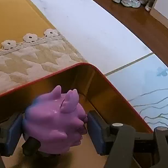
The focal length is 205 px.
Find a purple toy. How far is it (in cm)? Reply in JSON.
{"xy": [54, 125], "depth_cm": 12.6}
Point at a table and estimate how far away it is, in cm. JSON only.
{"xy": [84, 21], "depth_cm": 35.2}
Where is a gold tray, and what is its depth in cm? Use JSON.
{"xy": [114, 92], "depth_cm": 18.3}
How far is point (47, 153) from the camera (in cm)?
13.2
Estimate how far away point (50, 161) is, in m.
0.187
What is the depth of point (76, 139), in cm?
13.1
